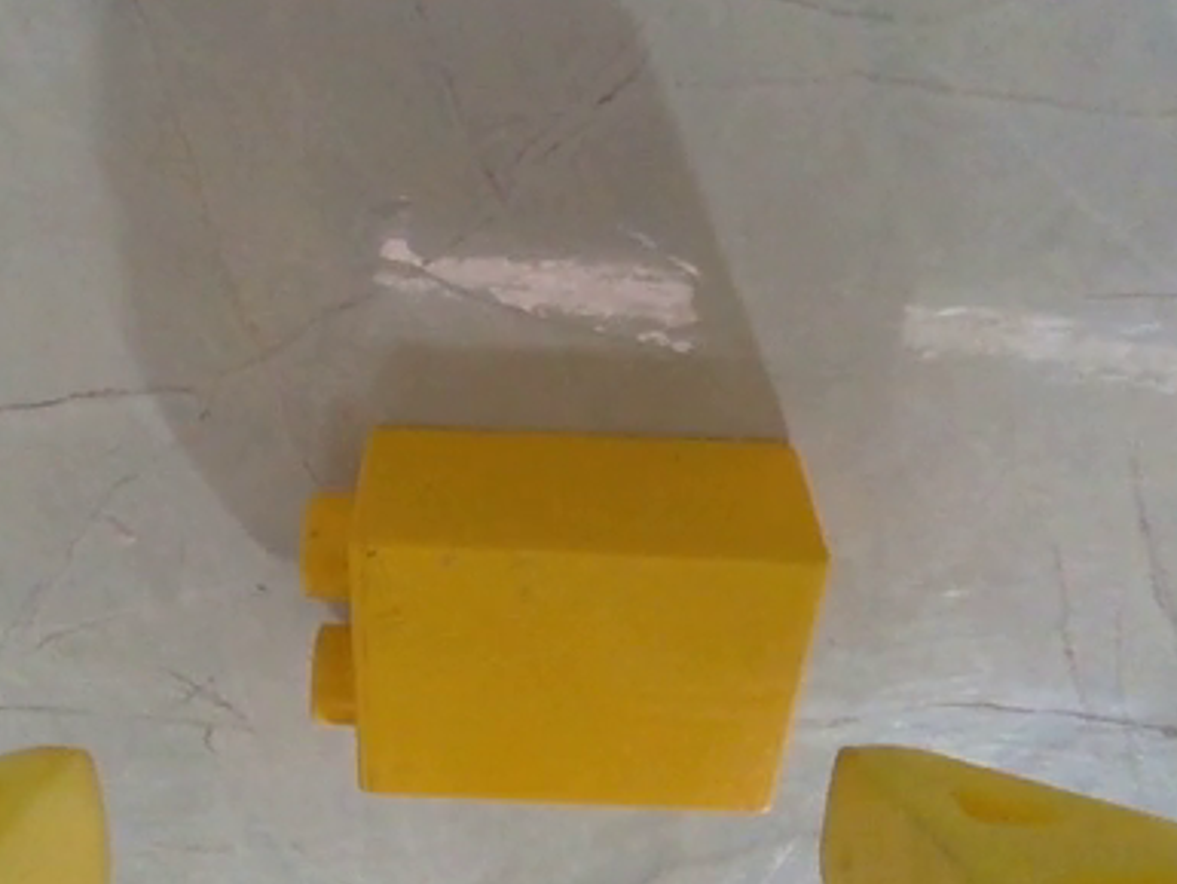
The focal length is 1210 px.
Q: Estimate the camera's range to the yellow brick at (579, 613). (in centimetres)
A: Close to 9.8 centimetres.
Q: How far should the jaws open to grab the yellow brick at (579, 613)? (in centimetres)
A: It's about 3.8 centimetres across.
